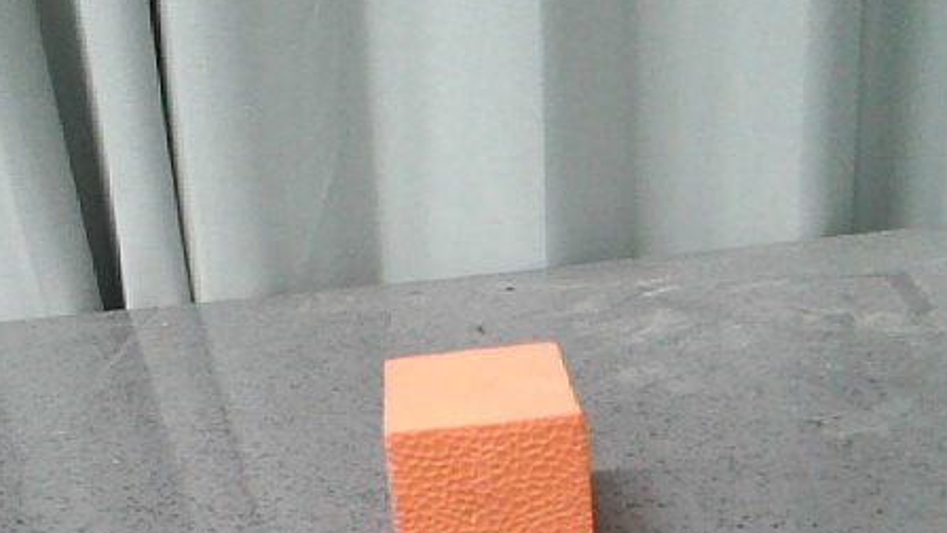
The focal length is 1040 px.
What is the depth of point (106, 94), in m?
0.62
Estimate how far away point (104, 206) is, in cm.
66.8
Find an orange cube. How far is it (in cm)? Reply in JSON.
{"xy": [485, 426], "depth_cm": 29.7}
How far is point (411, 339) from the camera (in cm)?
56.4
